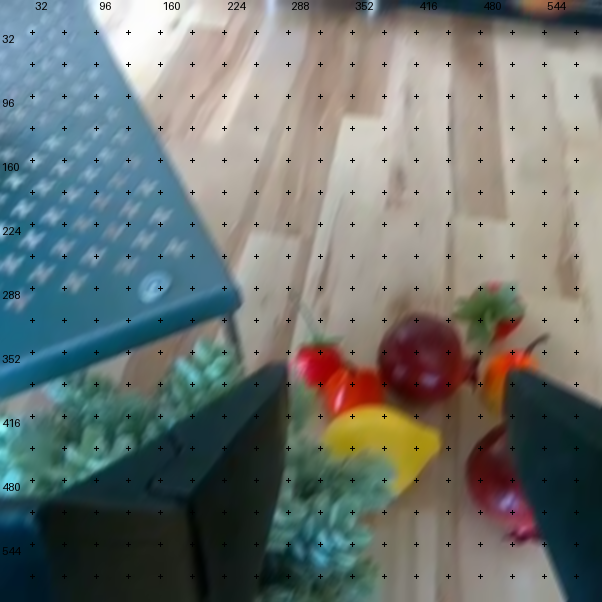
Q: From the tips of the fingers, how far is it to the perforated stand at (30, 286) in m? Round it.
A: 0.13 meters
